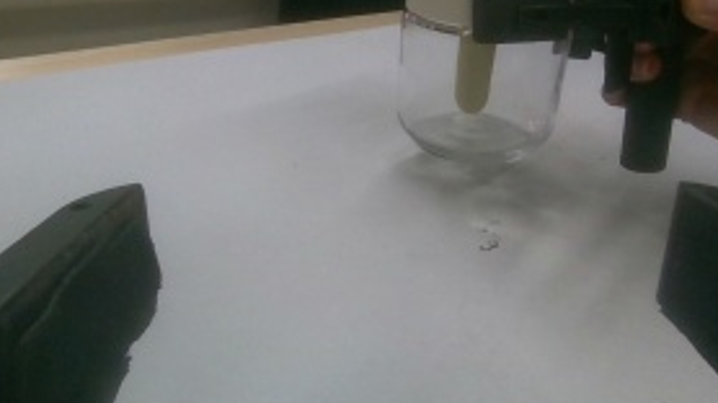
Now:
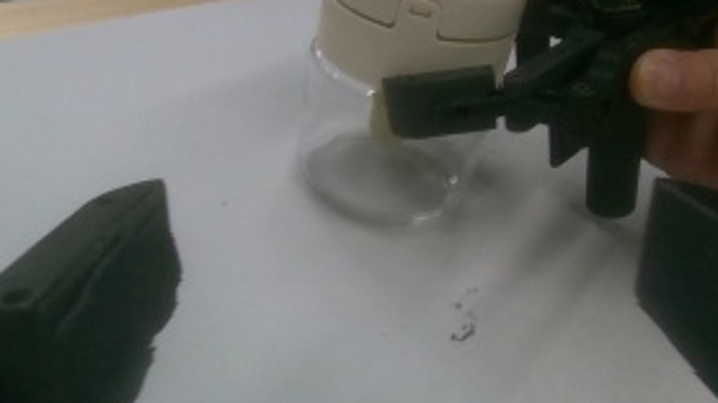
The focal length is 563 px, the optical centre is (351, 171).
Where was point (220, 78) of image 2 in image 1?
[281, 90]
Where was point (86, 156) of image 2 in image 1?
[185, 136]
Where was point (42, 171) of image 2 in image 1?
[154, 144]
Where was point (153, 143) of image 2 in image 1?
[235, 129]
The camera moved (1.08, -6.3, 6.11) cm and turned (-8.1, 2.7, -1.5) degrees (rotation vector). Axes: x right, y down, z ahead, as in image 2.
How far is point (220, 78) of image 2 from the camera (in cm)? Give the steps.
Same point in image 1: (281, 90)
Lens distortion: small
With the camera's turn undone = (281, 90) rotated by (8.1, -2.7, 1.5) degrees = (254, 3)
Disparity in y = 3 - 78 = -75 px
Pixels from centre = 3 - 171 = -168 px
Depth = (focal length * move down - pixels from centre * move ahead) / disparity = (563 * (-6.3) - (-168) * 6.11) / (-75) = (-3546.9 - (-1026.48)) / (-75) = -2520.42 / (-75) = 33.6 cm
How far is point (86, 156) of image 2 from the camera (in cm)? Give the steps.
Same point in image 1: (185, 136)
Lens distortion: small
With the camera's turn undone = (185, 136) rotated by (8.1, -2.7, 1.5) degrees = (154, 49)
Disparity in y = 49 - 156 = -107 px
Pixels from centre = 49 - 171 = -122 px
Depth = (focal length * move down - pixels from centre * move ahead) / disparity = (563 * (-6.3) - (-122) * 6.11) / (-107) = (-3546.9 - (-745.42)) / (-107) = -2801.48 / (-107) = 26.2 cm
